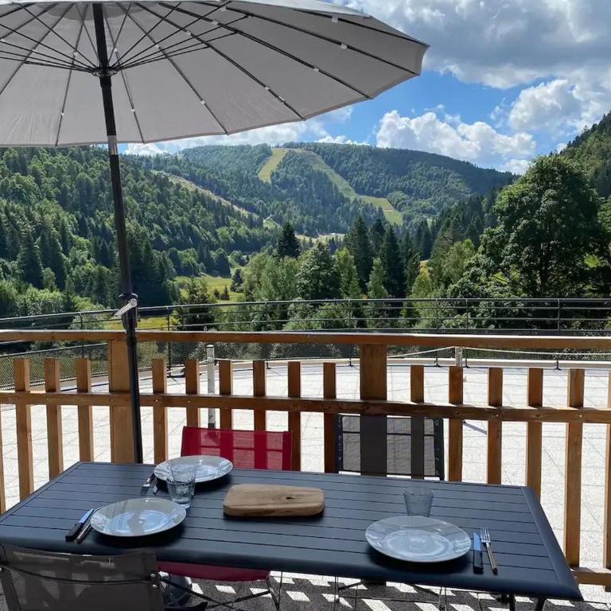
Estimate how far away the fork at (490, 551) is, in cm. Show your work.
Edges: (483, 528), (495, 574)
Actual size across the line of sight: about 10.9 cm
Size in pixels = sqrt((495 - 483)^2 + (574 - 528)^2) = 48 px
Focal length: about 640 px
Distance = focal length * actual size / size in pixels = 640 * 10.9 / 48 = 145.3 cm
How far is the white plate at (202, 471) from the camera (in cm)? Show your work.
Edges: (154, 469), (232, 469)
Actual size across the line of sight: about 24.1 cm
Size in pixels = 232 - 154 = 78 px
Distance = focal length * actual size / size in pixels = 640 * 24.1 / 78 = 197.7 cm
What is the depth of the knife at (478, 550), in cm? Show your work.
Edges: (476, 532), (478, 573)
Actual size across the line of sight: about 9.0 cm
Size in pixels = sqrt((478 - 476)^2 + (573 - 532)^2) = 41 px
Distance = focal length * actual size / size in pixels = 640 * 9.0 / 41 = 140.5 cm
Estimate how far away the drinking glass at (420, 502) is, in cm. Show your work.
Edges: (403, 498), (433, 498)
Actual size across the line of sight: about 7.5 cm
Size in pixels = 433 - 403 = 30 px
Distance = focal length * actual size / size in pixels = 640 * 7.5 / 30 = 160.0 cm
